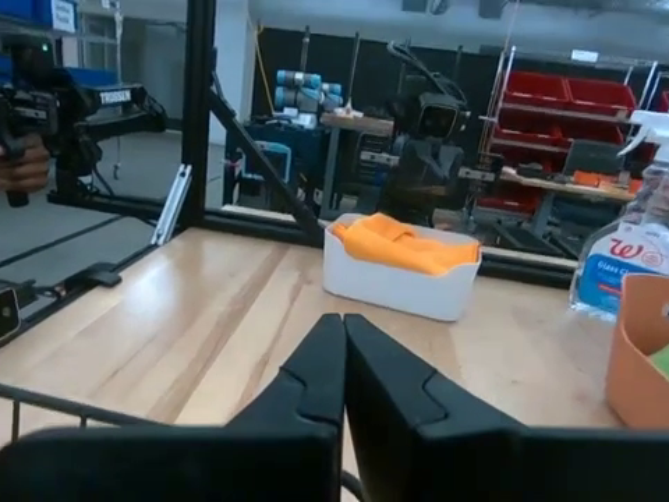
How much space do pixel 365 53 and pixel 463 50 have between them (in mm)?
884

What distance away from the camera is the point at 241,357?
42.4cm

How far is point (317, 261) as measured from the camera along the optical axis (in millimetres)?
702

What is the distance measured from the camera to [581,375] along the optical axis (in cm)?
49.0

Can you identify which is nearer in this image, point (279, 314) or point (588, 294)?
point (279, 314)

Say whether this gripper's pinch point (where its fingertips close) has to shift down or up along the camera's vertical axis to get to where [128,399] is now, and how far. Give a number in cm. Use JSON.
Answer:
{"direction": "down", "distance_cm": 9.8}

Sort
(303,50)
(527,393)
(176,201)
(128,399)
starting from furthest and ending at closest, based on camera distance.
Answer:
(303,50) > (176,201) > (527,393) > (128,399)

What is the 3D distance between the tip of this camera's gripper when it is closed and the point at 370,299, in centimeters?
47.3

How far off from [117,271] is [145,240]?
6.31 inches

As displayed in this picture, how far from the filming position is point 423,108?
1.858 ft

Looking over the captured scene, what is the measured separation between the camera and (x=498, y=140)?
12.226 ft

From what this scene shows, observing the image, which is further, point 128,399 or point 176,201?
point 176,201

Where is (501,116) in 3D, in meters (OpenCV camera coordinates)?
(1.333, -1.084, 3.749)

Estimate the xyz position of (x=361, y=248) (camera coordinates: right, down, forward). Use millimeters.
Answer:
(32, -3, 563)

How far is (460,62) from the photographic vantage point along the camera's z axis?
12.517ft

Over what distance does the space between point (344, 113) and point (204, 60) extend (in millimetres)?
2104

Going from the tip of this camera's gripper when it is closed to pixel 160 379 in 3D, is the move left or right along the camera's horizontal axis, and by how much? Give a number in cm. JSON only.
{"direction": "left", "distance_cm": 15.0}

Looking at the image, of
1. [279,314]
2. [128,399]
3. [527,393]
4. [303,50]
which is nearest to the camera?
[128,399]

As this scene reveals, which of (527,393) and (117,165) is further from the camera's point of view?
(117,165)

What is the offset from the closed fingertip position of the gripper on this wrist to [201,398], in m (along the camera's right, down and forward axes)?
(-0.110, 0.100, 0.249)

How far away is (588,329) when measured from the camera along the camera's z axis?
1.982 feet

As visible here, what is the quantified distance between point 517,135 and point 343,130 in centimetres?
175.4

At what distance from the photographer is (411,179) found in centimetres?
56.4

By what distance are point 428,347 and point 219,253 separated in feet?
1.122

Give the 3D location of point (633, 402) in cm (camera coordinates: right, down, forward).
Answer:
(24.9, 12.7, 39.4)

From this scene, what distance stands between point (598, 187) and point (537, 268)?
7.825 feet

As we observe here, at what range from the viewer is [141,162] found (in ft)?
13.462
